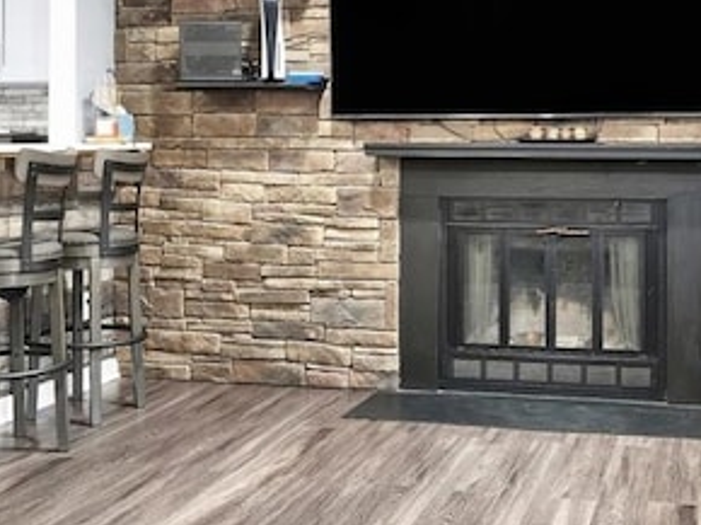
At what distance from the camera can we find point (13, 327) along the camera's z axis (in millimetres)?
4250

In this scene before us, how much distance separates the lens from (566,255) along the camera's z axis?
4885mm

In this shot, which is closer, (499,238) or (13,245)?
(13,245)

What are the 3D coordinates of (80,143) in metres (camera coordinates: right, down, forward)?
(-1.27, -0.57, 5.30)

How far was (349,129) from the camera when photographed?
522 centimetres

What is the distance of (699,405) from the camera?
4.69 meters

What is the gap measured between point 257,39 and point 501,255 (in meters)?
1.60

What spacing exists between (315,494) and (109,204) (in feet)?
5.23

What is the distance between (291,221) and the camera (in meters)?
5.36

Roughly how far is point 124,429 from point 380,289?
1330 mm

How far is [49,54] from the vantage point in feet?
18.2

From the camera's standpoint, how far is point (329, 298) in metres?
5.31

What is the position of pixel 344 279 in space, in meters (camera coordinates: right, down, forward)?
(-0.02, 0.08, 5.28)

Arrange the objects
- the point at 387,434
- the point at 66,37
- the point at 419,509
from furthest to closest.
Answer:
the point at 66,37, the point at 387,434, the point at 419,509

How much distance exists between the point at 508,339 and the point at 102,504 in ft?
6.76

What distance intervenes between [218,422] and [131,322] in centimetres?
56

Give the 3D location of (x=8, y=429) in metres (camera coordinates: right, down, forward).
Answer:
(-1.37, 0.66, 4.65)

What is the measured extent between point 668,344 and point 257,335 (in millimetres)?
2001

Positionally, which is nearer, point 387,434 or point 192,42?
point 387,434

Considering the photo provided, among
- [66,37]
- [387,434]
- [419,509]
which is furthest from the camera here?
[66,37]

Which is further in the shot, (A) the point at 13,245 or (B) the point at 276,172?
(B) the point at 276,172

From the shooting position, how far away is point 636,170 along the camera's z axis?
470 cm

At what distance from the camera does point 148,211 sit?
18.5 ft
